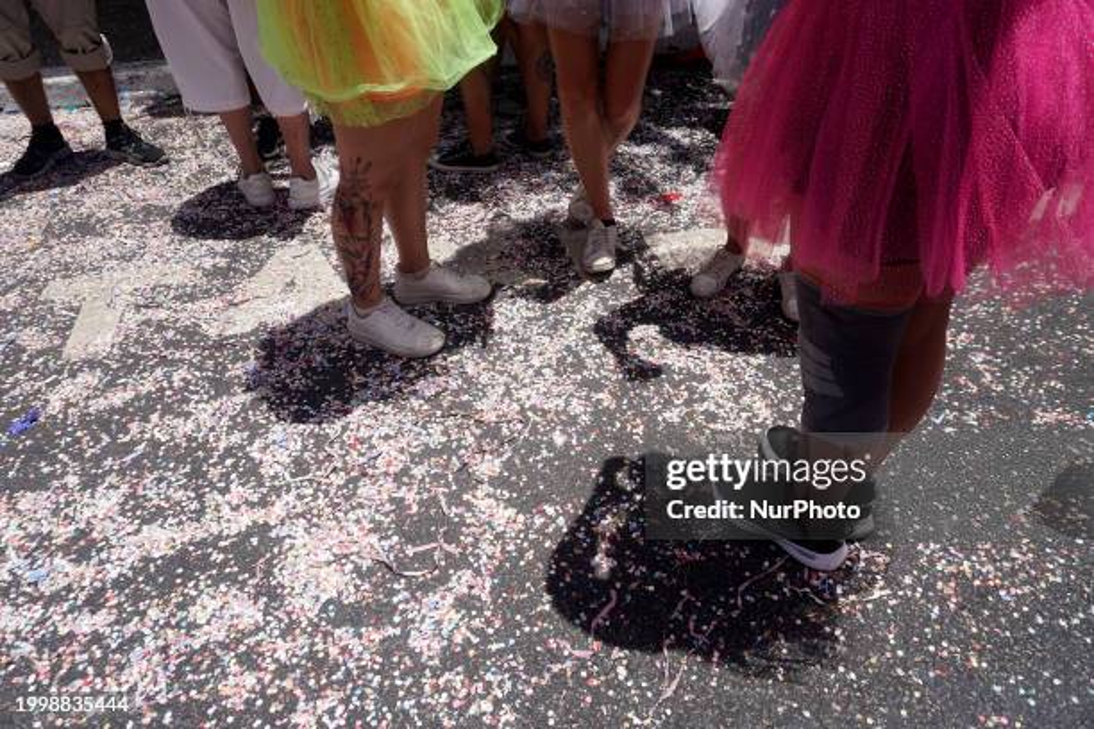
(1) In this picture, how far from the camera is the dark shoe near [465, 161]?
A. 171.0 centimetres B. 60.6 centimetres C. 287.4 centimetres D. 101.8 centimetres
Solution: C. 287.4 centimetres
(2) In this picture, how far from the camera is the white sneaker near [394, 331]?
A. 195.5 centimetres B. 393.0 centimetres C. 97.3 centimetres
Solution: A. 195.5 centimetres
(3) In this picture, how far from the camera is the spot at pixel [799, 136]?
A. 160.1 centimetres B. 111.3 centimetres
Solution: B. 111.3 centimetres
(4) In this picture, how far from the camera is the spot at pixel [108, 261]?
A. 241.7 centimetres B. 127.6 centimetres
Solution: A. 241.7 centimetres
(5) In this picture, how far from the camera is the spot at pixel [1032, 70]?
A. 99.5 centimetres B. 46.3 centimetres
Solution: A. 99.5 centimetres
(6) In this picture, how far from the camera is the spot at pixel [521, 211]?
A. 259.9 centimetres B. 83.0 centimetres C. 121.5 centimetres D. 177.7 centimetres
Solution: A. 259.9 centimetres
